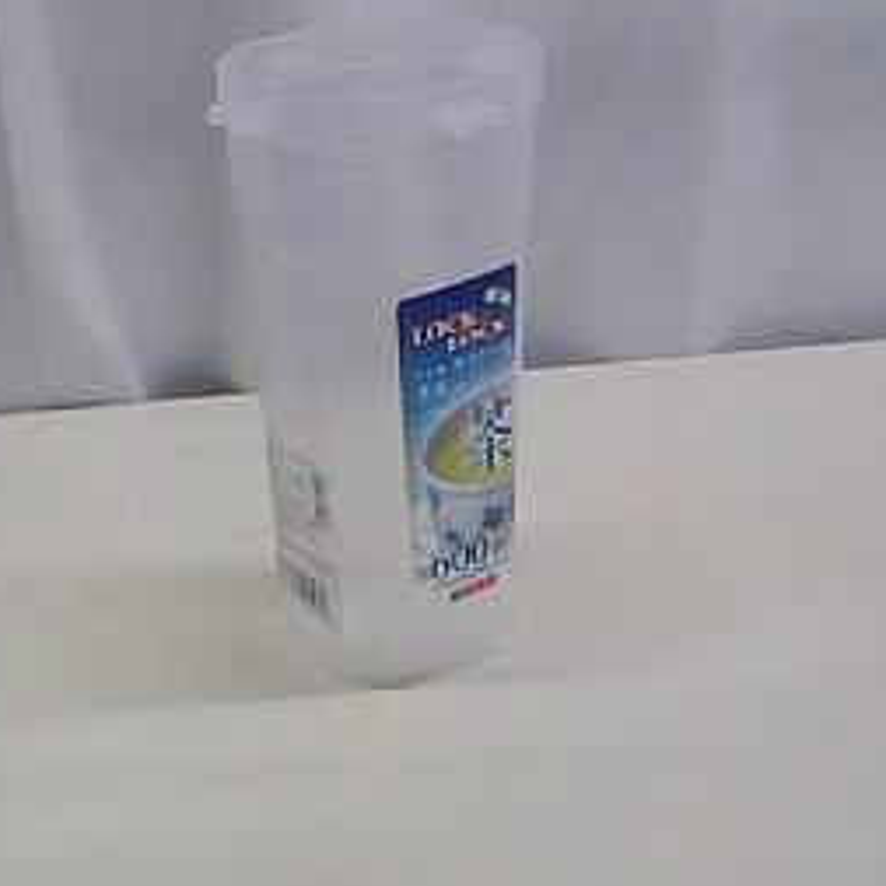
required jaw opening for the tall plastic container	7 cm
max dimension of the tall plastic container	18 cm
